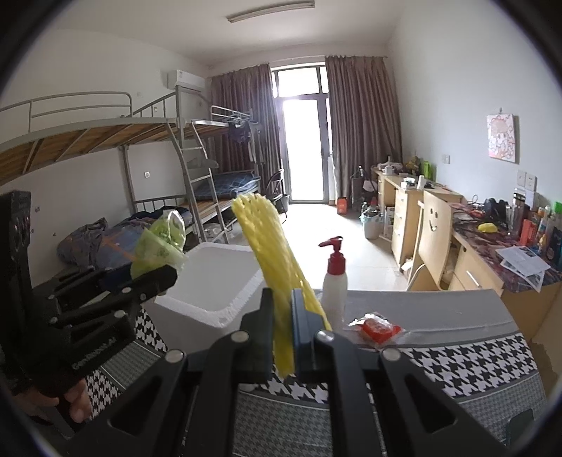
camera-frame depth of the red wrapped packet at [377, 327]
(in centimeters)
Around 33.6 centimeters

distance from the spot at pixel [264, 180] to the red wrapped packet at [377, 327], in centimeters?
Around 358.8 centimeters

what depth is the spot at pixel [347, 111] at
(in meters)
Around 2.966 meters

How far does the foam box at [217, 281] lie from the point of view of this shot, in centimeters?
Around 38.5 centimeters

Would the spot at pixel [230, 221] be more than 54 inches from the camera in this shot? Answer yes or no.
Yes

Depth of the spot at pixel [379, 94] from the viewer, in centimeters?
Around 268.4 centimeters

